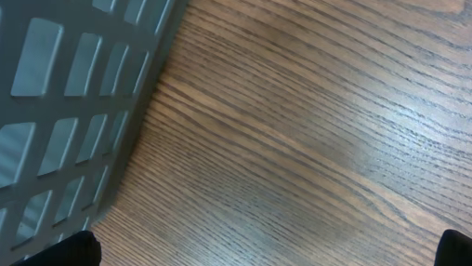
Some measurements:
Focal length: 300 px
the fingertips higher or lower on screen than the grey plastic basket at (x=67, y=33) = lower
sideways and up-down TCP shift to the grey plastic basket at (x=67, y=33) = 6.9cm to the left, 6.0cm up
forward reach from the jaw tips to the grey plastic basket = 4.3cm
